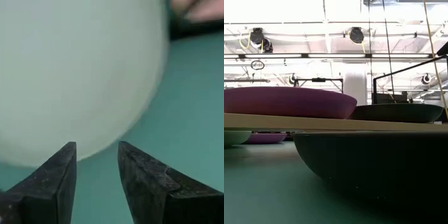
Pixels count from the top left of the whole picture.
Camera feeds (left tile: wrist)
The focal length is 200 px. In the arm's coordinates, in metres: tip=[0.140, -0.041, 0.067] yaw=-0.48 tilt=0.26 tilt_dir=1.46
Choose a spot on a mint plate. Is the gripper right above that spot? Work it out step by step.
Mint plate: at (43, 75)
Where the gripper would land: (101, 129)
Gap right in the picture ≈ -0.049 m
Gap up in the picture ≈ 0.046 m
Picture right, in the arm's axes = (cos(yaw), sin(yaw)) = (cos(-0.48), sin(-0.48)) = (0.887, -0.462)
Picture up, in the arm's axes = (-sin(yaw), cos(yaw)) = (0.462, 0.887)
Move = gap right × picture right + gap up × picture up = -0.049 × (0.887, -0.462) + 0.046 × (0.462, 0.887) = (-0.022, 0.063) m
New position = tip + move = (0.140, -0.041) + (-0.022, 0.063) = (0.118, 0.022) m
Distance to move = √((-0.022)² + 0.063²) = 0.067 m
Lined up (within 0.02 m)? 0.067 ≥ 0.02, so no
